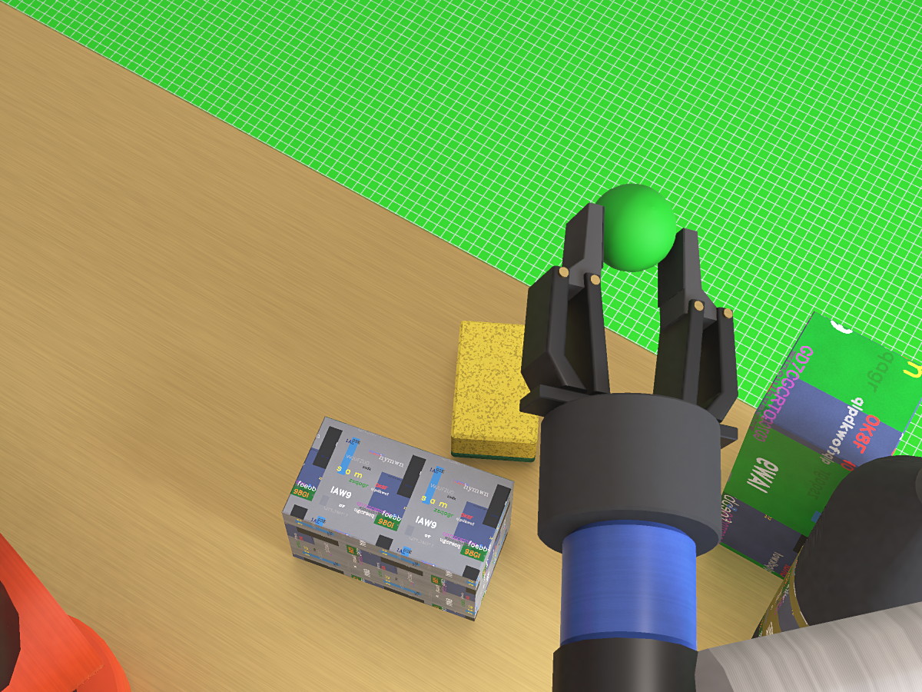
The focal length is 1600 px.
Q: Work out whether the box at 814,438 or the sponge at 491,395 is the more distant one. Tell me briefly.
A: the sponge
Q: Work out whether pixel 105,17 or the ball at 636,227 is the more distant one. Tell me briefly.
A: pixel 105,17
Q: Work out whether pixel 74,610 or pixel 898,545 is the more distant one. Tell me briefly.
A: pixel 74,610
